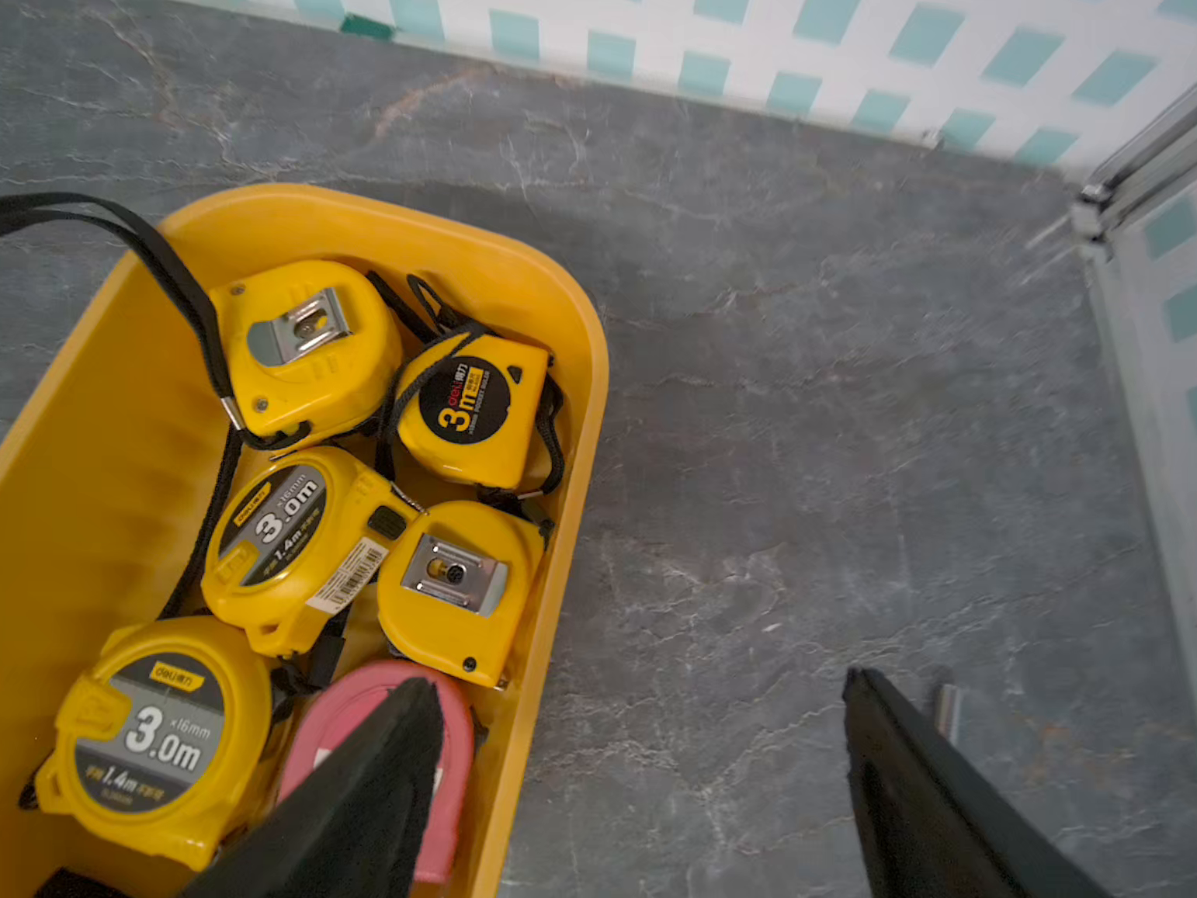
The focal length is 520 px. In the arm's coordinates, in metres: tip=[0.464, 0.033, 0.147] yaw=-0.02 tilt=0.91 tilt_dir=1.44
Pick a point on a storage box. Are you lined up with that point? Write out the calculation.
Storage box: at (64, 470)
Spot straight below the gripper: (593, 702)
Gap right in the image: about -0.175 m
Gap up in the image: about 0.061 m
Image right, in the arm's axes = (cos(yaw), sin(yaw)) = (cos(-0.02), sin(-0.02)) = (1.000, -0.020)
Image up, in the arm's axes = (-sin(yaw), cos(yaw)) = (0.020, 1.000)
Move = gap right * image right + gap up * image up = -0.175 * (1.000, -0.020) + 0.061 * (0.020, 1.000) = (-0.174, 0.065) m
New position = tip + move = (0.464, 0.033) + (-0.174, 0.065) = (0.290, 0.098) m
Distance to move = sqrt((-0.174)^2 + 0.065^2) = 0.186 m
Lined up (within 0.02 m)? 0.186 >= 0.02, so no
